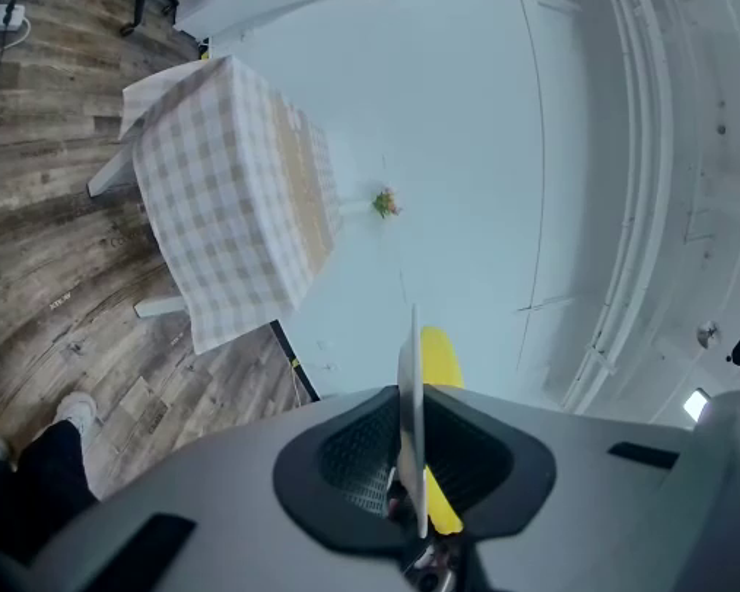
<question>What's the camera's distance to the spot at x=491, y=133, in inches? A rough figure will do. Tell me briefly.</question>
<answer>About 40 inches from the camera.</answer>
<question>Guess how far the spot at x=299, y=322 is from the lens. Measure in inches. A rough figure will do. Answer in a sentence.</question>
<answer>Its depth is about 68 inches.</answer>
<question>If I'm looking through this camera, how far away is the spot at x=590, y=212, in inches? A rough figure will do. Tell me briefly.</question>
<answer>Roughly 46 inches.</answer>
<question>What's the camera depth reading for the spot at x=330, y=153, in inches? A rough figure will do. Answer in a sentence.</question>
<answer>The spot at x=330, y=153 sits about 45 inches away.</answer>
<question>What distance is the spot at x=578, y=368 from the camera at, in inches? A rough figure will do. Answer in a sentence.</question>
<answer>The spot at x=578, y=368 sits about 70 inches away.</answer>
<question>Can you tell me whether the spot at x=297, y=363 or the spot at x=495, y=89 is closer to the camera? Answer in a sentence.</question>
<answer>I'd say the spot at x=495, y=89.</answer>
<question>how far the spot at x=330, y=153 from the spot at x=491, y=133
Measure in inches. A rough figure will do. Tell me briefly.</question>
<answer>About 39 inches apart.</answer>
